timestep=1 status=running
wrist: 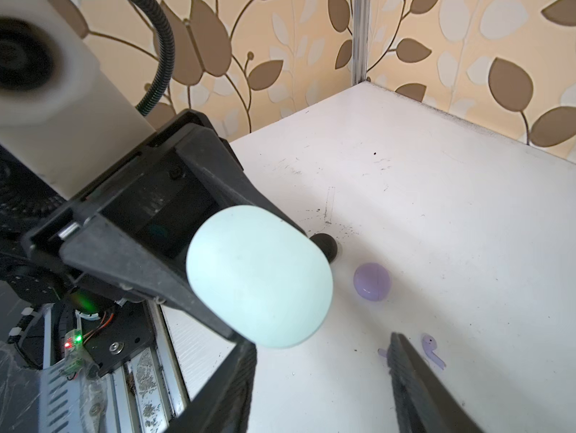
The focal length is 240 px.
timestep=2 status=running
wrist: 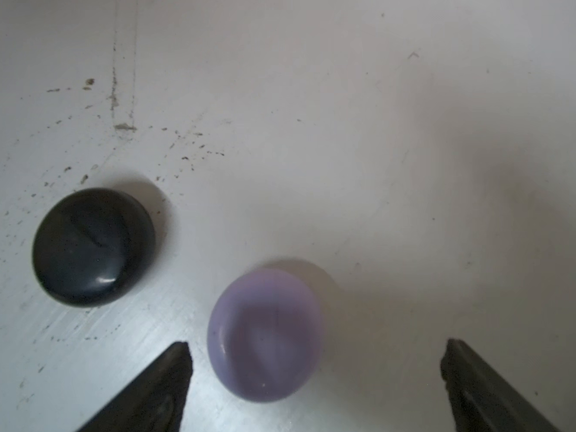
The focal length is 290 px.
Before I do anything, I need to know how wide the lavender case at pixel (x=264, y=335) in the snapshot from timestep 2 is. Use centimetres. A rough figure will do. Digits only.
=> 5
